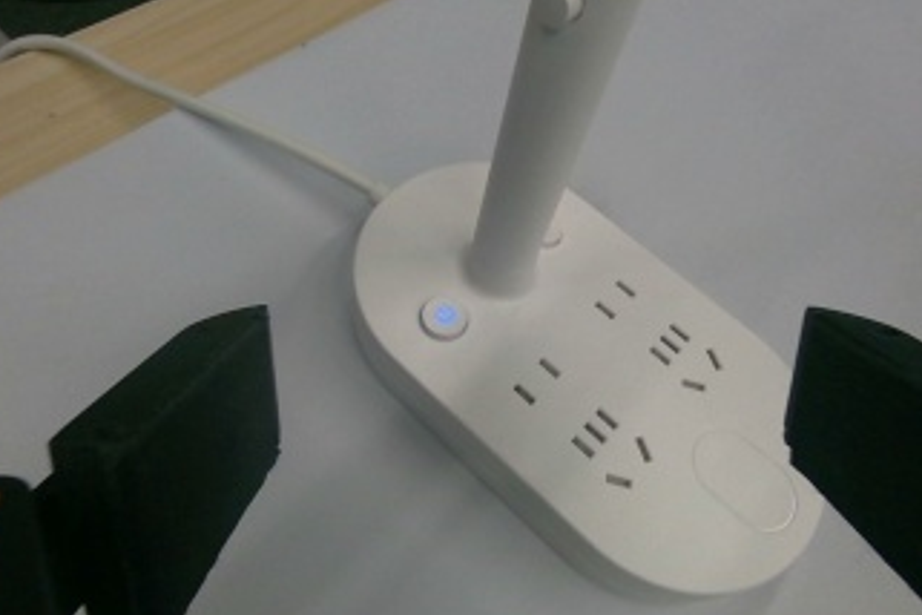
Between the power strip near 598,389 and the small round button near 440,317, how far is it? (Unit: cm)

Approximately 5.7 cm.

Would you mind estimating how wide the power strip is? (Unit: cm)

Maybe 10.0 cm.

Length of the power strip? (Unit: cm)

17.5 cm.

